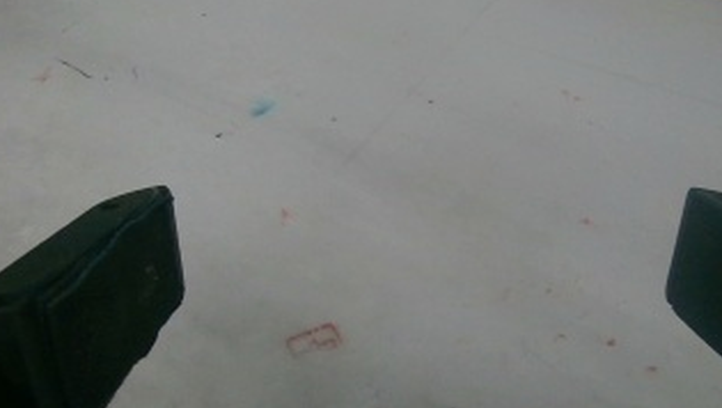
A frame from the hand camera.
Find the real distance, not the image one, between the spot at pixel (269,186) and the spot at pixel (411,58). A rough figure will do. 11cm
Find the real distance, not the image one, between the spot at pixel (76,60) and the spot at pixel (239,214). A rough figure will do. 12cm
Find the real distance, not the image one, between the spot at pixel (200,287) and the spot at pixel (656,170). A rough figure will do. 18cm
